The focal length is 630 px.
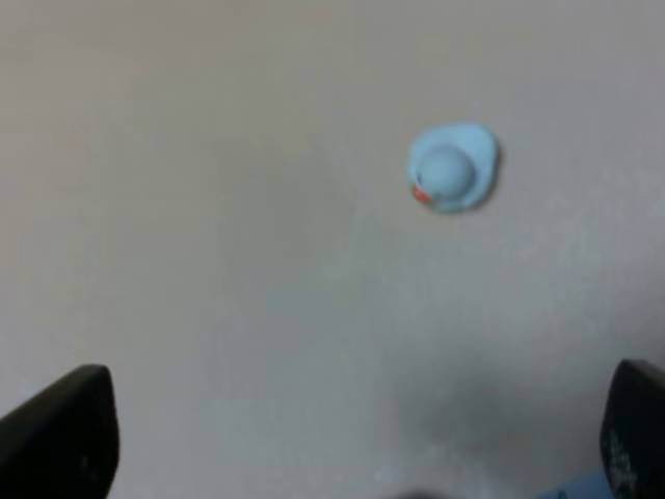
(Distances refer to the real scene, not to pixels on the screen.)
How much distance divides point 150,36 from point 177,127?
0.177 ft

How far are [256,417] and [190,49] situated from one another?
0.198 metres

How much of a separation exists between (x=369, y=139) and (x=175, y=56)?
4.53 inches

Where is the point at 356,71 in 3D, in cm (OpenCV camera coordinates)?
(1.4, -9.3, 34.0)

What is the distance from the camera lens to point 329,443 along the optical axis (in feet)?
1.019

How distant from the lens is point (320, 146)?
0.334m

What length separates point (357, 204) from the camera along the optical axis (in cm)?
32.8

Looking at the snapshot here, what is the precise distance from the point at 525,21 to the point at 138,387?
27.6 centimetres

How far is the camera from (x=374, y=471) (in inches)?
12.12

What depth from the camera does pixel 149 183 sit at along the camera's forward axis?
1.095 ft

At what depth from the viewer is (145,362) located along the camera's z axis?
0.319 metres

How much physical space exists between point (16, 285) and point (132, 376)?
0.254 feet

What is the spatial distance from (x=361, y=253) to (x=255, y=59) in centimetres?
12.0

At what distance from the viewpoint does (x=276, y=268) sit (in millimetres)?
324

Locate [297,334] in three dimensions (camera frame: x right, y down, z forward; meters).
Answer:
(-0.017, 0.045, 0.319)

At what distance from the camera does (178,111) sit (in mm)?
340

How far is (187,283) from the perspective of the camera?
0.324 m

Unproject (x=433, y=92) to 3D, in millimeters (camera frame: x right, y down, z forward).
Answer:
(54, -81, 336)
